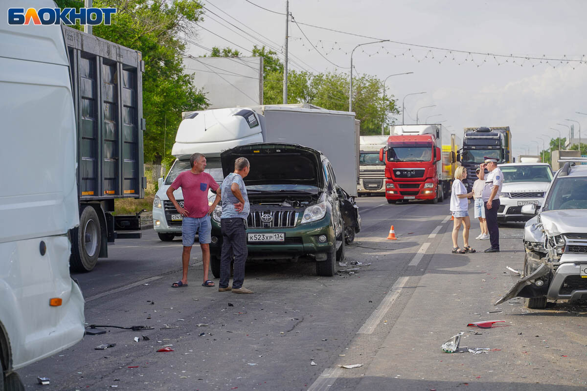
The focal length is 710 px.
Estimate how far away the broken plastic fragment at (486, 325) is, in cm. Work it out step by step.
Edge pixels: (467, 324), (504, 322)
Physical size ~ 37.5 cm
Size in pixels = sqrt((504 - 467)**2 + (324 - 322)**2) = 37 px
Distance from the camera = focal length * physical size / size in pixels = 710 * 37.5 / 37 = 719.6 cm
